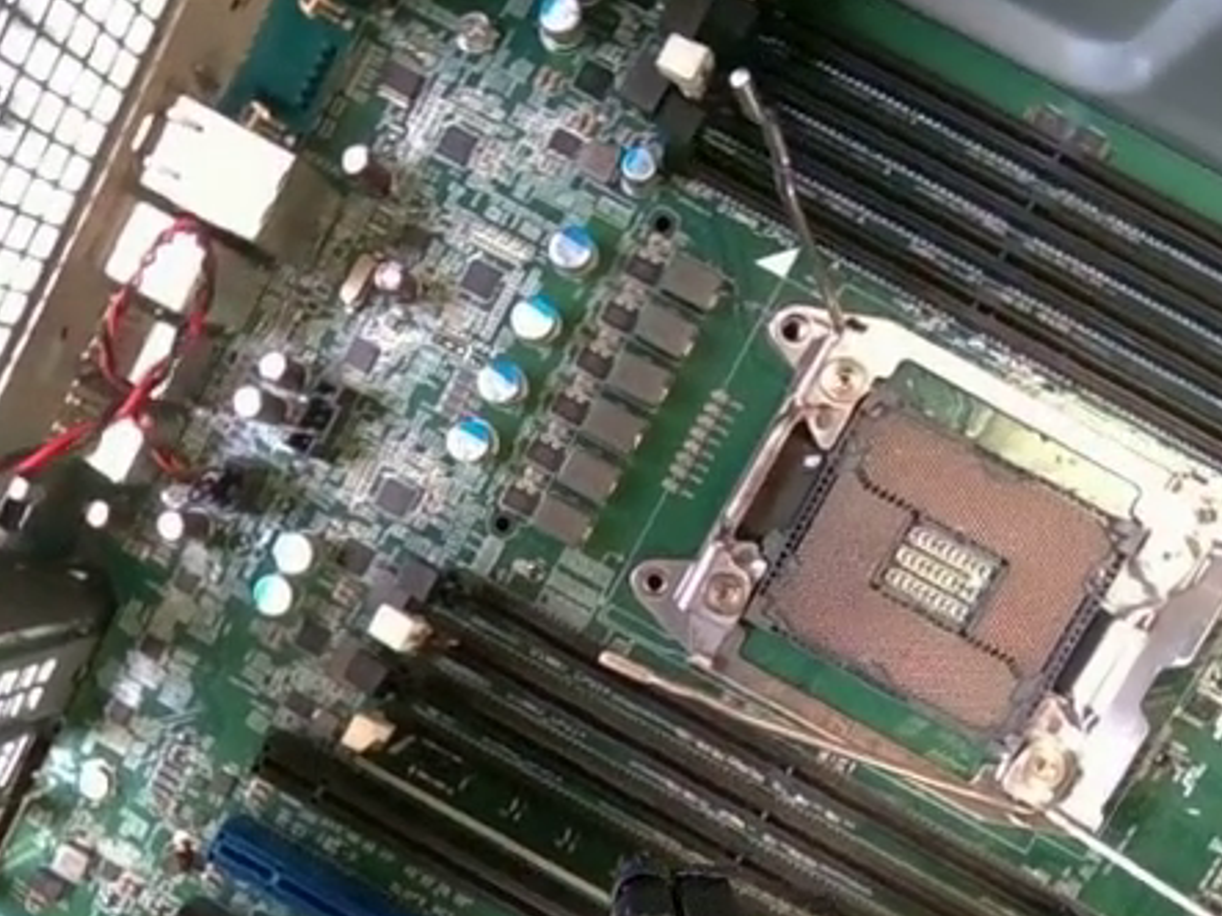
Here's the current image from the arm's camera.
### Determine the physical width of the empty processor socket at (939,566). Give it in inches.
2.3 in

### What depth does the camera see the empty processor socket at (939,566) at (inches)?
8.3 in

